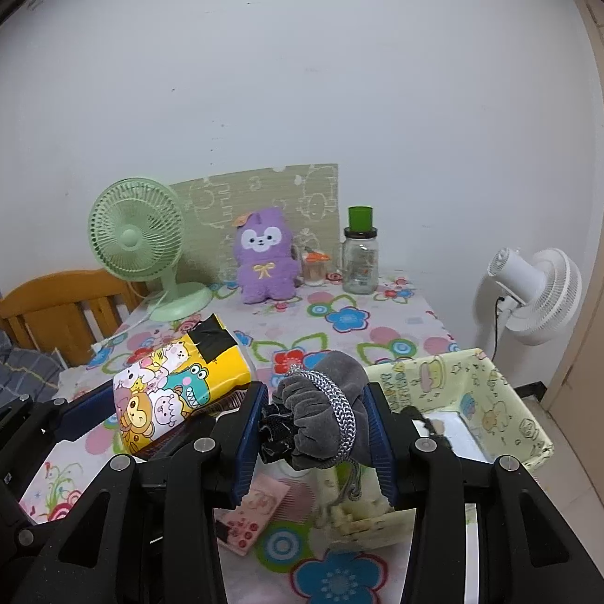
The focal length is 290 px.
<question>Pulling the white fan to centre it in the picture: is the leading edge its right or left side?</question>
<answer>left</answer>
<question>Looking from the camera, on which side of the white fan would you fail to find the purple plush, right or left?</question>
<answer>right</answer>
